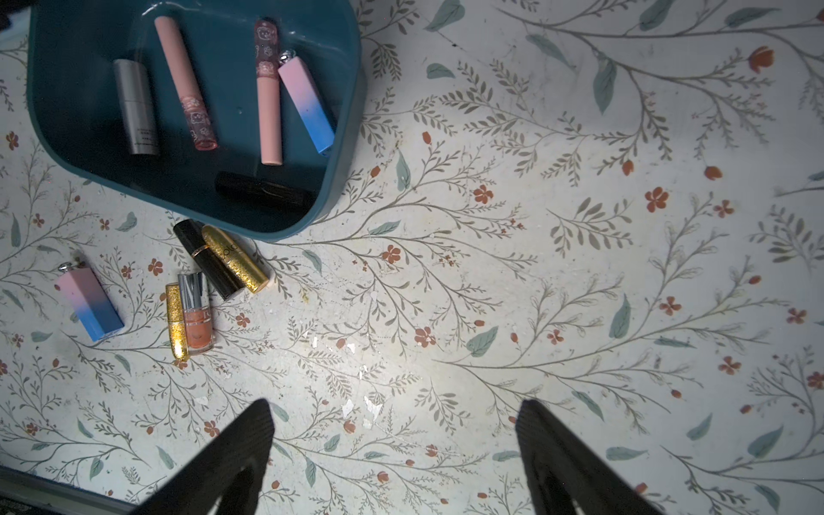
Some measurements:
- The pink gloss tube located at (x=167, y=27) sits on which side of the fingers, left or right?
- Left.
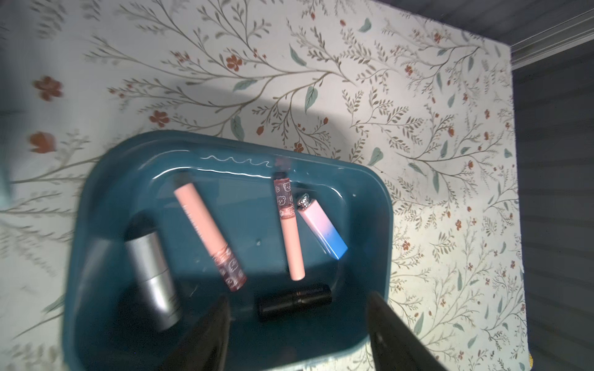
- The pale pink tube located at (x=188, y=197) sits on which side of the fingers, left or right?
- Left.
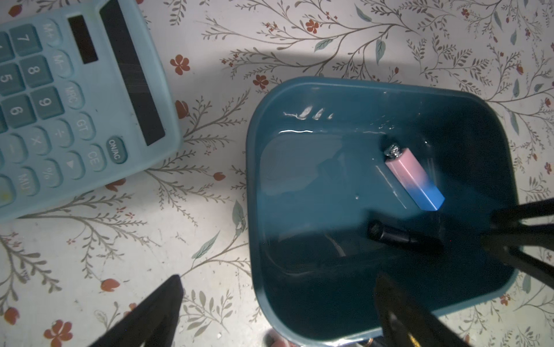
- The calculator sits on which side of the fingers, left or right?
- Left.
